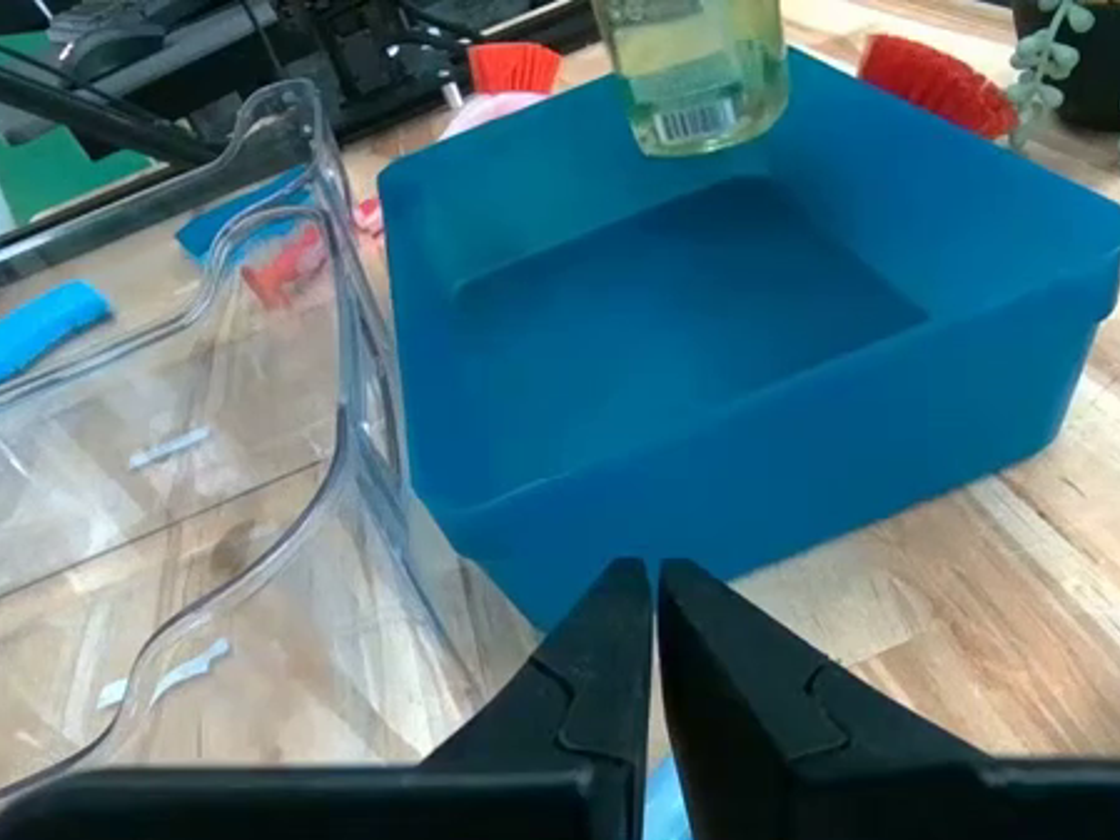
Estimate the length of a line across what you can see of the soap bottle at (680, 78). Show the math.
True size ≈ 6.5 cm
Edges: (619, 78), (786, 78)
Apparent size = 786 − 619 = 167 px
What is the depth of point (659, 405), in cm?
29.8
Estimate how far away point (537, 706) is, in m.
0.065
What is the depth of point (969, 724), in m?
0.182
